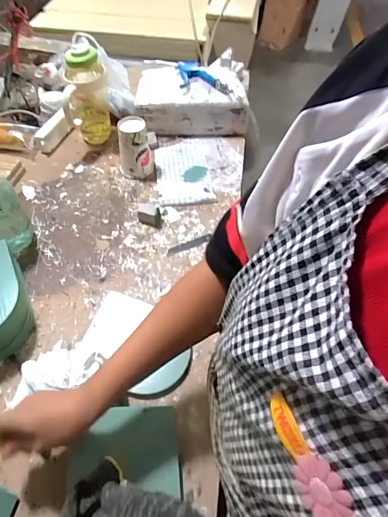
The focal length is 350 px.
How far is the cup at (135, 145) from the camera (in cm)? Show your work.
Edge pixels: (133, 116), (138, 180)
True span ≈ 14.8 cm
Span in pixels = √((138 − 133)² + (180 − 116)²) = 64 px
Depth = focal length × true span ÷ span in pixels = 350 × 14.8 ÷ 64 = 80.9 cm
